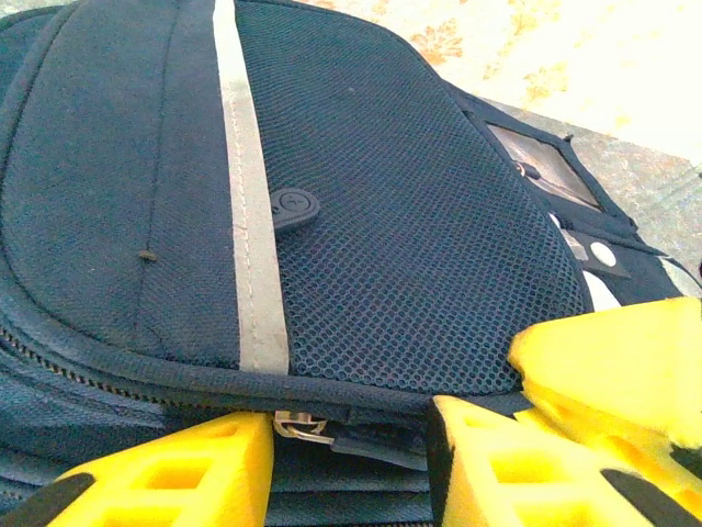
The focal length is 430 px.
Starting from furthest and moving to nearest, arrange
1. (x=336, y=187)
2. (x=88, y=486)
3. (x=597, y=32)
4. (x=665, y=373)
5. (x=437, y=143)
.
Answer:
(x=597, y=32), (x=437, y=143), (x=336, y=187), (x=665, y=373), (x=88, y=486)

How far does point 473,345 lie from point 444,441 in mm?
37

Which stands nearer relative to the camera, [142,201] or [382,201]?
[142,201]

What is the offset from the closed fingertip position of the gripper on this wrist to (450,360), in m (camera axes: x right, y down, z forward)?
(0.024, -0.012, 0.009)

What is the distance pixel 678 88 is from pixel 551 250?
0.538m

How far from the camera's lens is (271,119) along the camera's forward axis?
0.143 meters

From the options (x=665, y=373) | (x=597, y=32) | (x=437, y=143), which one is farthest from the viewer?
(x=597, y=32)

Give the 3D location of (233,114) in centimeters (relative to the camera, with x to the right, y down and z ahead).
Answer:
(-3.3, -4.4, 12.5)

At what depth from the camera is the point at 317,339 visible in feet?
0.307

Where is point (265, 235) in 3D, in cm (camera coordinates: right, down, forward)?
(-1.8, -0.7, 10.0)

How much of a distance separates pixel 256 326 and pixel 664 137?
0.698m

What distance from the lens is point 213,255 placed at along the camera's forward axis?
3.71 inches

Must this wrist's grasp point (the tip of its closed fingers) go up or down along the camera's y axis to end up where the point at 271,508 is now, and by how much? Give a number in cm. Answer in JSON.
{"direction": "down", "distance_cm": 2.4}

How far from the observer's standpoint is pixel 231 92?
0.132 meters

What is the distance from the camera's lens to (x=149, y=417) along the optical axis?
0.278ft

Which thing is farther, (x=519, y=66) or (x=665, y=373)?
(x=519, y=66)

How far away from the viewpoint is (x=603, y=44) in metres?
0.452

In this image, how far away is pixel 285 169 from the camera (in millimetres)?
129

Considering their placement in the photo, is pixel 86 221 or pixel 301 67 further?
pixel 301 67

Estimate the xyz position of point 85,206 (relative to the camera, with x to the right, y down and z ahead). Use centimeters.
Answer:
(-5.7, -1.3, 9.4)

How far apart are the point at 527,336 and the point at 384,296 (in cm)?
3.8

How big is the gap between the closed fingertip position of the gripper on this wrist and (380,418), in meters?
0.008

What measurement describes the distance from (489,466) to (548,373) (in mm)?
40

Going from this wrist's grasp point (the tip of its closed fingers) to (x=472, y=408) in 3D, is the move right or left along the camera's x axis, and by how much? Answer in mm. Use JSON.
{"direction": "right", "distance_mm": 24}

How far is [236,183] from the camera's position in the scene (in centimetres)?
10.8

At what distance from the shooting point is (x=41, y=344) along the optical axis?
0.074 meters
